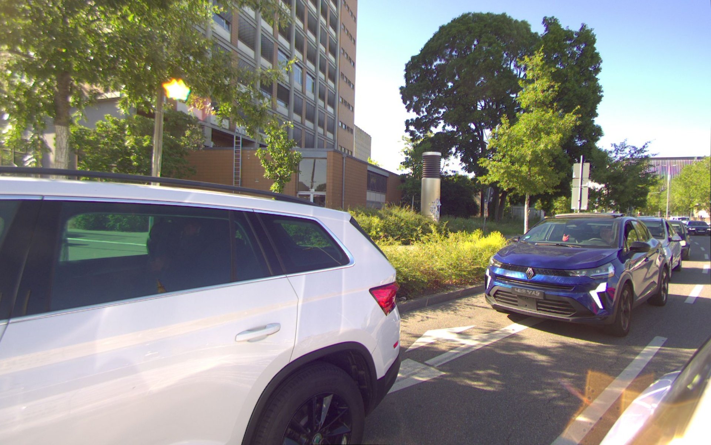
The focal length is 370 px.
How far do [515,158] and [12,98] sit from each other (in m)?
11.8

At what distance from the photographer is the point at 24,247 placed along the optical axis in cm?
128

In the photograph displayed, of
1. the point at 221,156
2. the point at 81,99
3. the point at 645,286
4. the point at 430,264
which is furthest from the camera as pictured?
the point at 221,156

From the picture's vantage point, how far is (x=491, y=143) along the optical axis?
1129cm

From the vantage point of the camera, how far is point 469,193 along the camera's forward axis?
4213 cm

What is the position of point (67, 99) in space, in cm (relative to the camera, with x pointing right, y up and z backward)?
(-291, 118, -379)

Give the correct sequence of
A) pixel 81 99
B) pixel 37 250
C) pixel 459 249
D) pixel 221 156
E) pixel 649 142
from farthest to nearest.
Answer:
1. pixel 649 142
2. pixel 221 156
3. pixel 459 249
4. pixel 81 99
5. pixel 37 250

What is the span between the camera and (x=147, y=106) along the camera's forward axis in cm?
413

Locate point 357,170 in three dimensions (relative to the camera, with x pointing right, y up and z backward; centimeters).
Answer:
(52, 335, -2687)

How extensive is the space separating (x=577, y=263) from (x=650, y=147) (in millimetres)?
30593

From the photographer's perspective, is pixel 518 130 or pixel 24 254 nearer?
pixel 24 254

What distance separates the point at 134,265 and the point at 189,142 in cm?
2044

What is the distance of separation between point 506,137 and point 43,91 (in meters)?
10.8

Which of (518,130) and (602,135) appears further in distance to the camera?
(602,135)

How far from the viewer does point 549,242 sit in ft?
18.5

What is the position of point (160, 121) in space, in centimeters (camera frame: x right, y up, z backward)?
(-236, 116, -456)

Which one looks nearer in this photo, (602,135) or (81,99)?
(81,99)

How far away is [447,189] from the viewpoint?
40.6 meters

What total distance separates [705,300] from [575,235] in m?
2.69

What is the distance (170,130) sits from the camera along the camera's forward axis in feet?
71.2

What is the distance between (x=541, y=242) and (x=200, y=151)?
23985 millimetres

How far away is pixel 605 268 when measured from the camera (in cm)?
468

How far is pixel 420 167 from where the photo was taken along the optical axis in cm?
2304
